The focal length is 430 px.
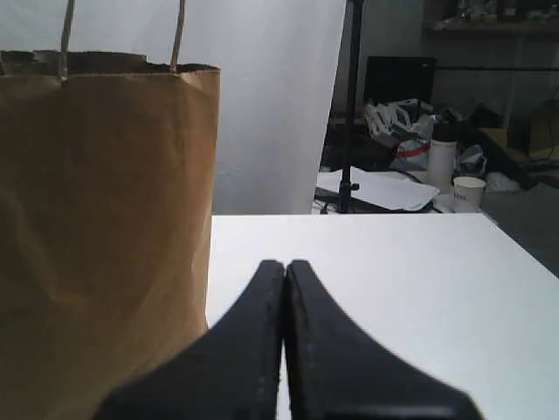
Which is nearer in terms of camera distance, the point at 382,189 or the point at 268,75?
the point at 268,75

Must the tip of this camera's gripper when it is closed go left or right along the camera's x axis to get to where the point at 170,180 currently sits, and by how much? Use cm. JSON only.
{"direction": "left", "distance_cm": 7.0}

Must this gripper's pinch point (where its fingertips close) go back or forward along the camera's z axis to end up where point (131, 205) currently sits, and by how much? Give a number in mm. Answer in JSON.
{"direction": "forward", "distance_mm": 133}

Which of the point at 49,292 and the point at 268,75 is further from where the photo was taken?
the point at 268,75

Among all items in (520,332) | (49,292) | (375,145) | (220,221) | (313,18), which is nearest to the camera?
(49,292)

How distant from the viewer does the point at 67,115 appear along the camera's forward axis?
0.710ft

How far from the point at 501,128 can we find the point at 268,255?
2.546m

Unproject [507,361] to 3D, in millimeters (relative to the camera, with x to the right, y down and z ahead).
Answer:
(214, 158, 407)

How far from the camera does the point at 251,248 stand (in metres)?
0.594

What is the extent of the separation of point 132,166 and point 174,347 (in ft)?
0.501

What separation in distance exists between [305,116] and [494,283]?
0.490 metres

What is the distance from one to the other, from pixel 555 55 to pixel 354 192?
2269 millimetres

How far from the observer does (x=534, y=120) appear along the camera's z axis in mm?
2682

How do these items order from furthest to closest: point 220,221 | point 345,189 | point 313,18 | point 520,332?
point 345,189 → point 313,18 → point 220,221 → point 520,332

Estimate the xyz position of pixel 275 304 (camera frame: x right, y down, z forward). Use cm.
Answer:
(-0.1, 2.3, 8.9)

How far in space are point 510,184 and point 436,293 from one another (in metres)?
2.147

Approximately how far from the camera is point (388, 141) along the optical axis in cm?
235.4

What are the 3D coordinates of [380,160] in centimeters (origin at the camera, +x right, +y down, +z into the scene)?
(53.6, -17.0, 227.7)

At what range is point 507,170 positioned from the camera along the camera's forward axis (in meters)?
2.343

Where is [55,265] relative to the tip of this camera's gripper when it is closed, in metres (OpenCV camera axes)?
(-0.122, 0.006, 0.114)

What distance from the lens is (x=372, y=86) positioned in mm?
2559

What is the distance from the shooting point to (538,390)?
1.228 ft

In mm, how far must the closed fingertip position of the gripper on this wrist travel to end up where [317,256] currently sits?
463

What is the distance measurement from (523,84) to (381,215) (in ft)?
7.976

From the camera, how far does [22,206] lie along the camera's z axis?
0.708 ft

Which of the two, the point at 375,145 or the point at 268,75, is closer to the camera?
the point at 268,75

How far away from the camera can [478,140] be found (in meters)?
2.363
